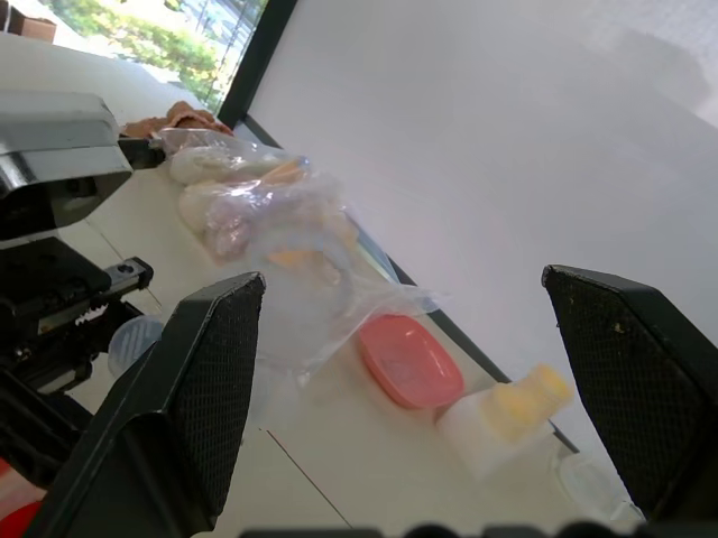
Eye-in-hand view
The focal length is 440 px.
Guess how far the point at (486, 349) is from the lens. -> ~28.4 inches
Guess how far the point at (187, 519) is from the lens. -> ~2.6 inches
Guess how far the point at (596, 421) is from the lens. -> ~3.2 inches
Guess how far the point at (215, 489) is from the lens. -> ~2.7 inches
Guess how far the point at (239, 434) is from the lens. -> ~3.2 inches
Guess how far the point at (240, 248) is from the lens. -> ~20.4 inches
